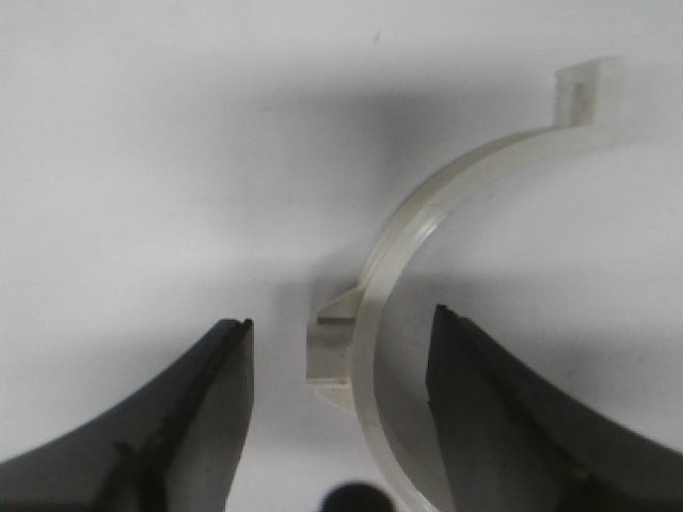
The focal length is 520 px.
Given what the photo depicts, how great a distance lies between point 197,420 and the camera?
8.3cm

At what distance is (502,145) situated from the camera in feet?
0.437

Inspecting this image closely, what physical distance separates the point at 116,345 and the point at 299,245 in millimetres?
60

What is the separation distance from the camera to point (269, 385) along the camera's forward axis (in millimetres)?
155

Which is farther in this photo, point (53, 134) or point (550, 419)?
point (53, 134)

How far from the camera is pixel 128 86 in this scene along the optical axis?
0.457 ft

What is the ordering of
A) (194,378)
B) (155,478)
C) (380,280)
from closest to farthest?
(155,478), (194,378), (380,280)

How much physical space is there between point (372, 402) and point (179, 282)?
0.063m

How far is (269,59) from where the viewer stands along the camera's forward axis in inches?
5.48

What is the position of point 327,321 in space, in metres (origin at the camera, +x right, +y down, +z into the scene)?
(-0.004, 0.024, 0.143)

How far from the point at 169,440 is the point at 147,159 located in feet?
0.296

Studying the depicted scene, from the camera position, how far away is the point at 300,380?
0.508 ft

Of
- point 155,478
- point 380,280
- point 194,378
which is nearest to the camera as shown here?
point 155,478

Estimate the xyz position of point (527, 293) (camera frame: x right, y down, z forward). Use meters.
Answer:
(0.054, 0.018, 0.152)

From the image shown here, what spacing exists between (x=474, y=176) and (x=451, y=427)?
0.192ft

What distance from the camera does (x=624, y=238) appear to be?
0.493 feet

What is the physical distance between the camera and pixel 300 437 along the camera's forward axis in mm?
157

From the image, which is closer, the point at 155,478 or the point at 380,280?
the point at 155,478

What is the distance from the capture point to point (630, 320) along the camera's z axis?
0.506 feet

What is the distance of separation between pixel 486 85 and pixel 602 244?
0.185 ft

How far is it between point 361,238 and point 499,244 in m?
0.040

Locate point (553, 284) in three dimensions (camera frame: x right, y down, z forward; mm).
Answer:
(61, 15, 152)
